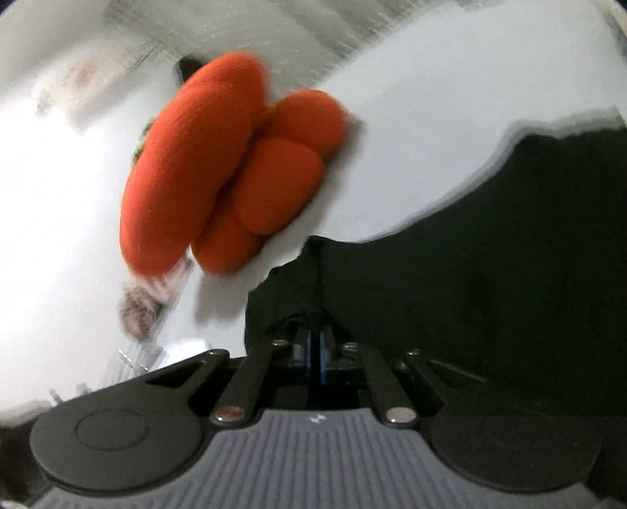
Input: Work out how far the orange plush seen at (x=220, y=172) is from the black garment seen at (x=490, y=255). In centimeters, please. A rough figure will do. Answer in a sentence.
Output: My estimate is 29 cm.
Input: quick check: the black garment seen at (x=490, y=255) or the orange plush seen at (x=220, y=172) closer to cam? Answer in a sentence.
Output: That would be the black garment.
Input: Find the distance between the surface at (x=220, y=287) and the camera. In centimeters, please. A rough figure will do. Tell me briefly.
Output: Around 41 cm.
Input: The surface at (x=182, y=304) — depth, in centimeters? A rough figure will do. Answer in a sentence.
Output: The camera is 55 cm from the surface at (x=182, y=304).
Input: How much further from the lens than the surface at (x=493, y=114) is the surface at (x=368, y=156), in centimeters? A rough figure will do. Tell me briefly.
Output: Roughly 12 cm.
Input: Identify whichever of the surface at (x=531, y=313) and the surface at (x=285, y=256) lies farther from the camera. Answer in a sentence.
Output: The more distant is the surface at (x=285, y=256).
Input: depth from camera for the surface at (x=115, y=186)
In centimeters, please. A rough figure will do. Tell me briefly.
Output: Approximately 147 cm.
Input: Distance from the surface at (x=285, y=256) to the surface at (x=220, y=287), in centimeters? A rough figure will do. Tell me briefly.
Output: About 16 cm apart.
